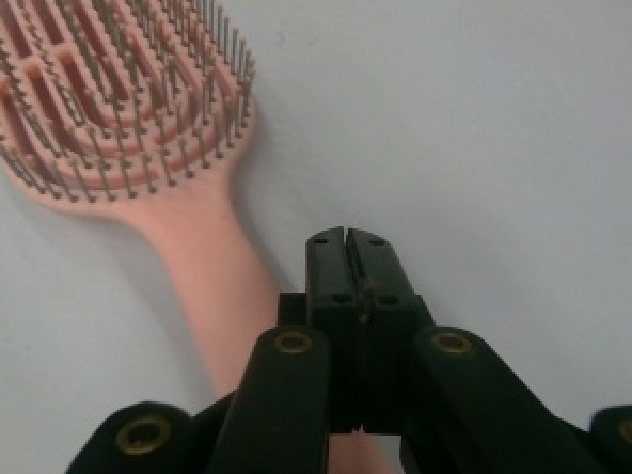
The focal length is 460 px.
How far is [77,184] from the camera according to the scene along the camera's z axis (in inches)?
4.61

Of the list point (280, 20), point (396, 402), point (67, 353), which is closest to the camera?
point (396, 402)

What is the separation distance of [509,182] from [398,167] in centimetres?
3.7

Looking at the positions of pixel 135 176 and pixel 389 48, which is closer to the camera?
pixel 135 176

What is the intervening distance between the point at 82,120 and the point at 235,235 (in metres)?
0.054

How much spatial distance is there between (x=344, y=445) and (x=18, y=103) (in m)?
0.118

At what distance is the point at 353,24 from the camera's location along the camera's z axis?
0.539ft

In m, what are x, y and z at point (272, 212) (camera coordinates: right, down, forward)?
(-0.013, -0.007, 0.132)

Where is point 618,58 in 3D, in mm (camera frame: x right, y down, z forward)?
(115, -68, 182)

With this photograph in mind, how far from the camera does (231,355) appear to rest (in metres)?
0.088

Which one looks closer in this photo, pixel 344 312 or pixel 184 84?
pixel 344 312

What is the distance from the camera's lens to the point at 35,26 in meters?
0.128

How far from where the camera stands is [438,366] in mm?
64

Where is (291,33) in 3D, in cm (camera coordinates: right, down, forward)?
(-0.8, -6.9, 15.8)

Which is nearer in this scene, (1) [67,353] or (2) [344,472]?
(2) [344,472]

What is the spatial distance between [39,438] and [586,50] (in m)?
0.217

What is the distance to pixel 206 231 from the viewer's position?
0.344 feet

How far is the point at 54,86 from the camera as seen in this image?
0.399ft

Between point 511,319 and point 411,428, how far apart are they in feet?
0.252

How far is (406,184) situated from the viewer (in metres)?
0.144

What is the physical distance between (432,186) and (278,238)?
51mm

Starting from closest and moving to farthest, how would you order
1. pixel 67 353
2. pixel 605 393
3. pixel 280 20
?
pixel 67 353, pixel 605 393, pixel 280 20

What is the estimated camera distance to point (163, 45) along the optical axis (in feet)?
0.424
